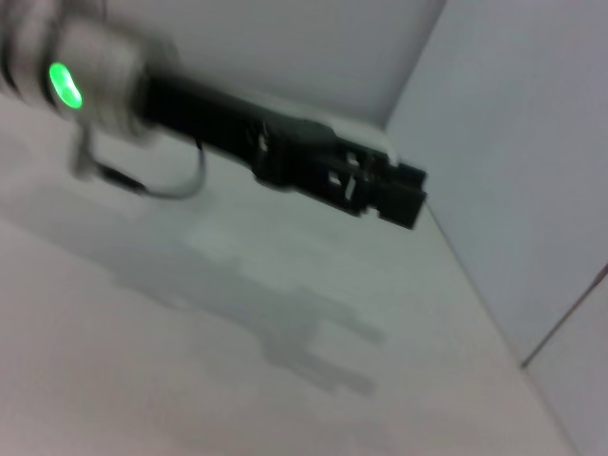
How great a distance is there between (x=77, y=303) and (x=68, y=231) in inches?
2.89

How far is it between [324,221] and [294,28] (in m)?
0.248

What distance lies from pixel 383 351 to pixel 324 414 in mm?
86

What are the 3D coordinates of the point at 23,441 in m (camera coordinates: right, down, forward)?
(-0.160, 0.118, 0.323)

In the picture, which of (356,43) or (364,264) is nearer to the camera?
(364,264)

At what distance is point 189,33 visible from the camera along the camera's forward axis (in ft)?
2.135

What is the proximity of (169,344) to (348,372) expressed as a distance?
0.440ft

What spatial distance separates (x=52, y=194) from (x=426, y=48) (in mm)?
460

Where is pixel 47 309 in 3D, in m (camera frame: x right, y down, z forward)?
(-0.178, 0.054, 0.393)

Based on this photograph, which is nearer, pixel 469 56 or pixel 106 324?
pixel 106 324

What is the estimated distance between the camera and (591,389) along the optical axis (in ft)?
1.444

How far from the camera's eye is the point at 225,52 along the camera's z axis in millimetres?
676

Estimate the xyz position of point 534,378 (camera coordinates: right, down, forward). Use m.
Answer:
(0.190, 0.126, 0.492)

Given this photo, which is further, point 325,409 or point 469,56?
point 469,56

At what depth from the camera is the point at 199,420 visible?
36.8 centimetres

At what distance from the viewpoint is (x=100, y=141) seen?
55.1 cm

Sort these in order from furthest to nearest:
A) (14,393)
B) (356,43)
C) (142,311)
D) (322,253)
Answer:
(356,43) → (322,253) → (142,311) → (14,393)

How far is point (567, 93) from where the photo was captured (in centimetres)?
48.7

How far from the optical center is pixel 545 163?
501 mm

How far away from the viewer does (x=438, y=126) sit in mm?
659

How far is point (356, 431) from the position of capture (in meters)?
0.397

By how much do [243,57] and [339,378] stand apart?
16.51 inches

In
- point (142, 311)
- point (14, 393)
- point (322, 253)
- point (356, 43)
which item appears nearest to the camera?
point (14, 393)
